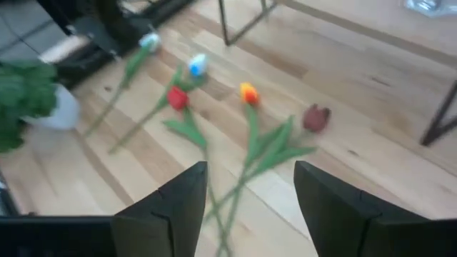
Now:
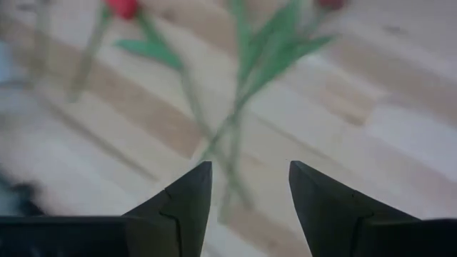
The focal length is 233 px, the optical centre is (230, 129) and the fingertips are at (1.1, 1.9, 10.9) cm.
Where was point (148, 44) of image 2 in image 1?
[185, 126]
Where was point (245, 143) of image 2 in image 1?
[241, 212]
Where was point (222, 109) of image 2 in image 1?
[228, 183]
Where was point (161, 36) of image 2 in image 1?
[196, 123]
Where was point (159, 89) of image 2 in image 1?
[183, 158]
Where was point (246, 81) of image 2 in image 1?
[250, 166]
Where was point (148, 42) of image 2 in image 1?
[186, 125]
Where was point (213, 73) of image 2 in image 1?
[227, 156]
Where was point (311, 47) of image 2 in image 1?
[299, 152]
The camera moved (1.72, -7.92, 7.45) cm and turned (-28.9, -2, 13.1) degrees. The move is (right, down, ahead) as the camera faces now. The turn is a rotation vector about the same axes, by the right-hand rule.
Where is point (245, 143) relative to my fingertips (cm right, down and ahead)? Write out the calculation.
Same point in image 1: (241, 212)
Lens distortion: small
Without the rotation = (241, 212) rotated by (28.9, 2, -13.1) degrees = (253, 87)
Shift in y = 87 - 143 = -56 px
Pixels from centre = 87 - 129 = -42 px
Depth = (focal length × move down - pixels from centre × move ahead) / shift = (233 × (-7.92) - (-42) × 7.45) / (-56) = (-1845.36 - (-312.9)) / (-56) = -1532.46 / (-56) = 27.4 cm
Right of the camera = (x - centre x) × depth / focal length = (245 - 230) × 27.4 / 233 = 1.8 cm
Down from the camera = (y - centre y) × depth / focal length = (143 - 129) × 27.4 / 233 = 1.6 cm
From the fingertips = (right, down, depth) - fingertips = (1.8, 1.6, 27.4) - (1.1, 1.9, 10.9) = (0.7, -0.3, 16.5) cm
Between the fingers? no
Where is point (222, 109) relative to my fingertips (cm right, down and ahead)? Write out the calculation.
Same point in image 1: (228, 183)
Lens distortion: small
Without the rotation = (228, 183) rotated by (28.9, 2, -13.1) degrees = (235, 62)
Shift in y = 62 - 109 = -47 px
Pixels from centre = 62 - 129 = -67 px
Depth = (focal length × move down - pixels from centre × move ahead) / shift = (233 × (-7.92) - (-67) × 7.45) / (-47) = (-1845.36 - (-499.15)) / (-47) = -1346.21 / (-47) = 28.6 cm
Right of the camera = (x - centre x) × depth / focal length = (222 - 230) × 28.6 / 233 = -1.0 cm
Down from the camera = (y - centre y) × depth / focal length = (109 - 129) × 28.6 / 233 = -2.5 cm
From the fingertips = (right, down, depth) - fingertips = (-1.0, -2.5, 28.6) - (1.1, 1.9, 10.9) = (-2.1, -4.4, 17.7) cm
Between the fingers? no
